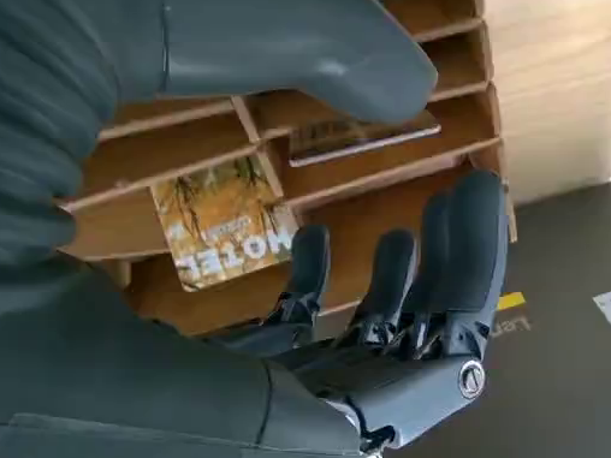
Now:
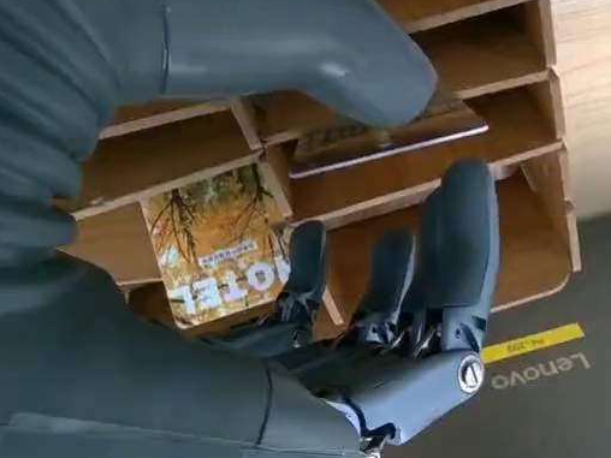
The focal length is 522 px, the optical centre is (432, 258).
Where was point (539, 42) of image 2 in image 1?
[480, 60]
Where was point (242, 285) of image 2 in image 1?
[239, 254]
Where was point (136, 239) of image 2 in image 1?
[145, 217]
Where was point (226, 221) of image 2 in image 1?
[224, 201]
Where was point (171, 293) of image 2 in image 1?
[178, 262]
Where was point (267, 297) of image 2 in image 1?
[261, 264]
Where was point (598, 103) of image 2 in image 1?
[529, 105]
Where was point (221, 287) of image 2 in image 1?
[222, 257]
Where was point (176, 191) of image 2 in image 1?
[181, 177]
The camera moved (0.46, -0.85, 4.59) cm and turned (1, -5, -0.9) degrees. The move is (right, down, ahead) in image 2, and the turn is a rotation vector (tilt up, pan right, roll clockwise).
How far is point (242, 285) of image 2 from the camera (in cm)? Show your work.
In image 1: (239, 254)
Lens distortion: small
With the camera's turn undone = (239, 254) rotated by (-1, 5, 0.9) degrees = (289, 261)
Parallax in x = 289 - 242 = 47 px
Pixels from centre = 289 - 432 = -143 px
Depth = (focal length × move right - pixels from centre × move ahead) / parallax = (522 × 0.46 - (-143) × 4.59) / 47 = (240.12 - (-656.37)) / 47 = 896.49 / 47 = 19.1 cm
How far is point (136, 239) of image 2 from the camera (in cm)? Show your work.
In image 1: (145, 217)
Lens distortion: small
With the camera's turn undone = (145, 217) rotated by (-1, 5, 0.9) degrees = (203, 224)
Parallax in x = 203 - 136 = 67 px
Pixels from centre = 203 - 432 = -229 px
Depth = (focal length × move right - pixels from centre × move ahead) / parallax = (522 × 0.46 - (-229) × 4.59) / 67 = (240.12 - (-1051.11)) / 67 = 1291.23 / 67 = 19.3 cm
